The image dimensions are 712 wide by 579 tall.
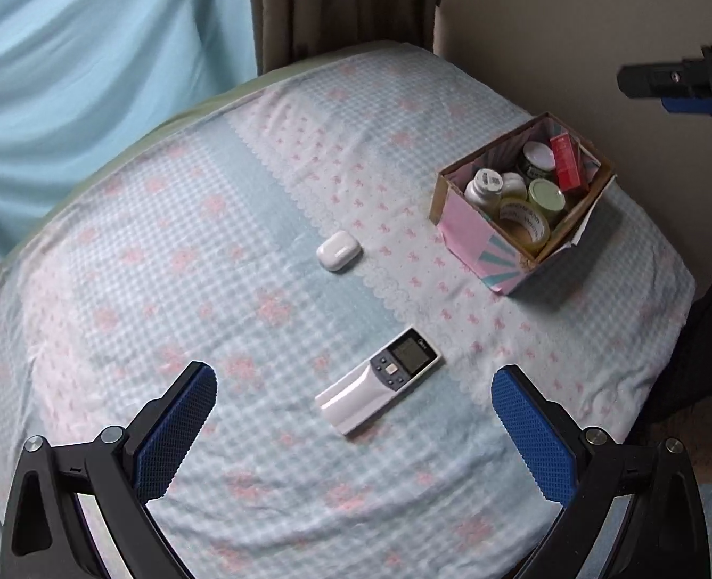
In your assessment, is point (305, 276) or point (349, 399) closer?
point (349, 399)

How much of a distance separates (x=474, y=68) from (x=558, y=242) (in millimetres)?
790

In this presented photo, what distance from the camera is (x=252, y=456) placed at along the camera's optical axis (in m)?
0.345

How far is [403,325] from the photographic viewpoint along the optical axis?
1.387ft

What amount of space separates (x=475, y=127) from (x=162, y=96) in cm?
85.9

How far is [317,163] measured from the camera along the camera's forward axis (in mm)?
536

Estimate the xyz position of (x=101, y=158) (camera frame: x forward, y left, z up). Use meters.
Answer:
(0.704, 0.760, 0.379)

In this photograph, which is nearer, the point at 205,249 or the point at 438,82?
the point at 205,249

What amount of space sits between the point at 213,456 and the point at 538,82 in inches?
42.92

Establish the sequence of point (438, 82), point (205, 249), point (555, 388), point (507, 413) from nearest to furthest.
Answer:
point (507, 413)
point (555, 388)
point (205, 249)
point (438, 82)

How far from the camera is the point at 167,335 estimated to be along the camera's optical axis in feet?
1.339

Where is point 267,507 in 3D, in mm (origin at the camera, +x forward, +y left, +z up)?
(317, 104, -259)

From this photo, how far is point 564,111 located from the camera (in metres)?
0.669

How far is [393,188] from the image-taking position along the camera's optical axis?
51.1cm

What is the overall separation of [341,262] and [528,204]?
30.3cm

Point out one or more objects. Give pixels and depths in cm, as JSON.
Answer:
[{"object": "cardboard box", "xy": [467, 229], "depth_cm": 41.1}, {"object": "bed", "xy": [195, 277], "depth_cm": 44.6}, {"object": "white earbud case", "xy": [338, 250], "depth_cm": 45.1}, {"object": "white remote control", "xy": [379, 379], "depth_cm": 37.6}]

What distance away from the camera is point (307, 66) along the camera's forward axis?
0.679 meters

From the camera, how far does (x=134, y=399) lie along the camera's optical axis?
0.367m
